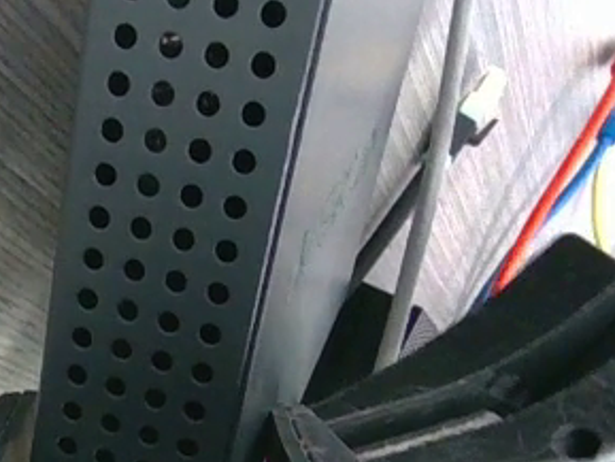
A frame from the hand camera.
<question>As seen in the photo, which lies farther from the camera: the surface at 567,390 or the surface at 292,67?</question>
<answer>The surface at 567,390</answer>
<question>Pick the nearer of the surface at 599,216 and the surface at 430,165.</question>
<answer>The surface at 430,165</answer>
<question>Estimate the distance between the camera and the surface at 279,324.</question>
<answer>About 0.125 meters</answer>
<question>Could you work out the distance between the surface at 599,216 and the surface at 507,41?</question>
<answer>About 0.264 meters</answer>
